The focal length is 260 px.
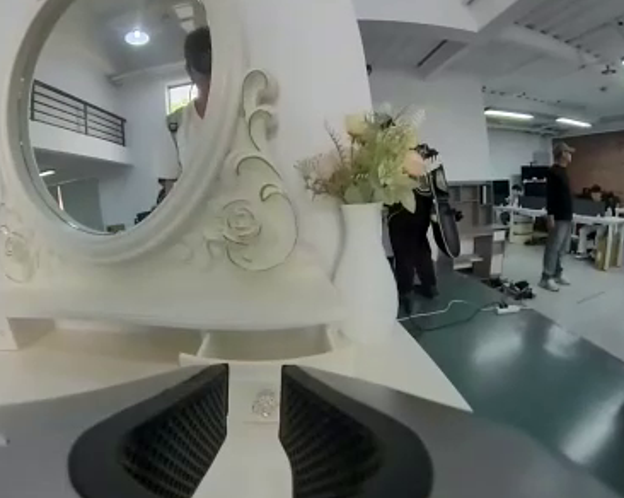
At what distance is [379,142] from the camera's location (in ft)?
1.106

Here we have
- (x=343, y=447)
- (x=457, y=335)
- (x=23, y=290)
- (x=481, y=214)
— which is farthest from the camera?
(x=481, y=214)

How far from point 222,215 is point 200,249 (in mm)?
70

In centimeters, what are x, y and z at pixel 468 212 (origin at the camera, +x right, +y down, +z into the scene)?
(235.7, -52.7, 373.5)

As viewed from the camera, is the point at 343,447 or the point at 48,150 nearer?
the point at 343,447

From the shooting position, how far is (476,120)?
3263 millimetres

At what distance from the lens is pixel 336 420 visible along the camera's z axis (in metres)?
0.076

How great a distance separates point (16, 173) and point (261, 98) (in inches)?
21.44

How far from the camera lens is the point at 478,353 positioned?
177.5cm

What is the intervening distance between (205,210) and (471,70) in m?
4.272

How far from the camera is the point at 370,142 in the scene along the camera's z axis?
339mm

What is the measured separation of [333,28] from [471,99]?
3970 mm

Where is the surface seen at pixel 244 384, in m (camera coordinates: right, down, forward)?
(-0.064, 0.140, 0.241)

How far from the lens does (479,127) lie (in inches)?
129.50

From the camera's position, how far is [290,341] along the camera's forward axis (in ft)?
0.997

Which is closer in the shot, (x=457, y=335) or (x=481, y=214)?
(x=457, y=335)

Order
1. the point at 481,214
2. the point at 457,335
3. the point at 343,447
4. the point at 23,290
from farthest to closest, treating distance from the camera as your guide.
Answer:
1. the point at 481,214
2. the point at 457,335
3. the point at 23,290
4. the point at 343,447

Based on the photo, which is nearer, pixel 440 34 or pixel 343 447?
pixel 343 447

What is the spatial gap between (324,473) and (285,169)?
38.9cm

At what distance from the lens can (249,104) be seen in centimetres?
36.1

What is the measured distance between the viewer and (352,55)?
40.0 centimetres

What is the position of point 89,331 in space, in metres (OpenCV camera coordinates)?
(-0.448, 0.179, 0.396)

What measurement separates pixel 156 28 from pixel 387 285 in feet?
2.057
